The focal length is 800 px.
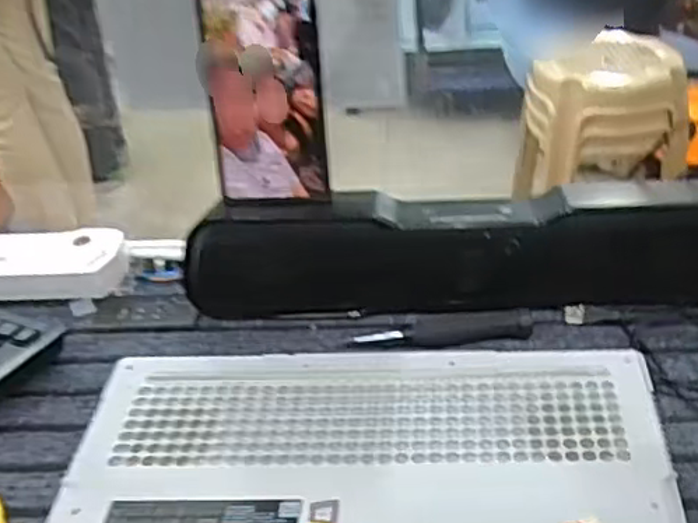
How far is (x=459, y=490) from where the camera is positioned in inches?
17.50

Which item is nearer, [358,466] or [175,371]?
[358,466]

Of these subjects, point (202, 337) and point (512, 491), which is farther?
point (202, 337)

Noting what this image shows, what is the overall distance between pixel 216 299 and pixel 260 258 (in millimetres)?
51

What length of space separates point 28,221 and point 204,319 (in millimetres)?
1633

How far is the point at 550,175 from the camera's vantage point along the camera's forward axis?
5.738 ft

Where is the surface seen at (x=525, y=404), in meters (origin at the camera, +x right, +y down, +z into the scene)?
(0.111, 0.091, 0.494)

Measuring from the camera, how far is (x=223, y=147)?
619 mm

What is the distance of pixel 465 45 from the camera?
2.537 m

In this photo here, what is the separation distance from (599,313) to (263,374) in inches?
10.03

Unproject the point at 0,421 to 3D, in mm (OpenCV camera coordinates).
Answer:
(-235, 110, 568)

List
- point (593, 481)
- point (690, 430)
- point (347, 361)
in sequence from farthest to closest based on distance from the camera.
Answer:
point (347, 361), point (690, 430), point (593, 481)

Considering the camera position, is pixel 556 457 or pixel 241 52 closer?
pixel 556 457

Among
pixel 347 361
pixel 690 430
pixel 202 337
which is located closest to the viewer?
pixel 690 430

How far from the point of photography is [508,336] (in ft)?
1.896

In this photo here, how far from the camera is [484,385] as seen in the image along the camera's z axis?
1.683 feet

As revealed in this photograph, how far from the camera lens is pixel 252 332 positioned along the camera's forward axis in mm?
627

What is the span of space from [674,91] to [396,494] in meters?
1.391

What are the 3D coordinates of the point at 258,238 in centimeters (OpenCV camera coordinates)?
(-6.6, -1.6, 61.2)

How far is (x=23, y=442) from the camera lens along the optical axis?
0.552 metres

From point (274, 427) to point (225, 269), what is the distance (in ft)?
0.530

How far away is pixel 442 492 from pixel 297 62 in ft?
1.047

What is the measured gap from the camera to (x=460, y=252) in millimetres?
579
